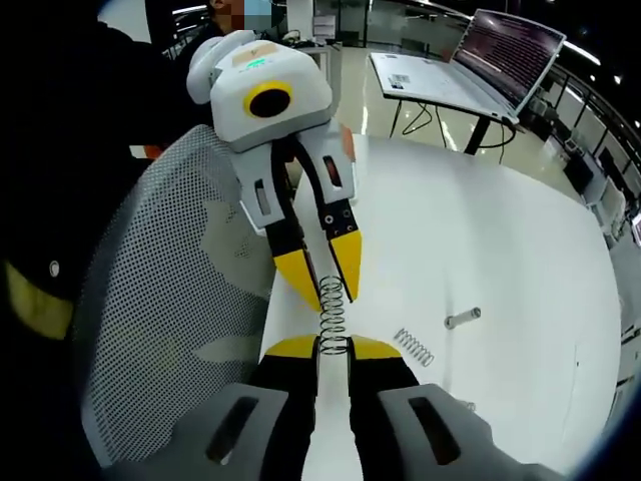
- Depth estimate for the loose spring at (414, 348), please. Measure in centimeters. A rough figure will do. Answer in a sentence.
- The camera is separated from the loose spring at (414, 348) by 20 cm.
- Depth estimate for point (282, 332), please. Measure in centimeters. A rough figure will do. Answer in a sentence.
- The camera is separated from point (282, 332) by 22 cm.
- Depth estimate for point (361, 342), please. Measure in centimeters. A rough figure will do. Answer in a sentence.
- The camera is separated from point (361, 342) by 10 cm.
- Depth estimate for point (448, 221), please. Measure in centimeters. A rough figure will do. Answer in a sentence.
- The camera is separated from point (448, 221) by 29 cm.
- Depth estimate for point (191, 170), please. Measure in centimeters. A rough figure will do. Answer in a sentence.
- The camera is separated from point (191, 170) by 16 cm.
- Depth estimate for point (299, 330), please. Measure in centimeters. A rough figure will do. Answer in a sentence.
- The camera is separated from point (299, 330) by 22 cm.
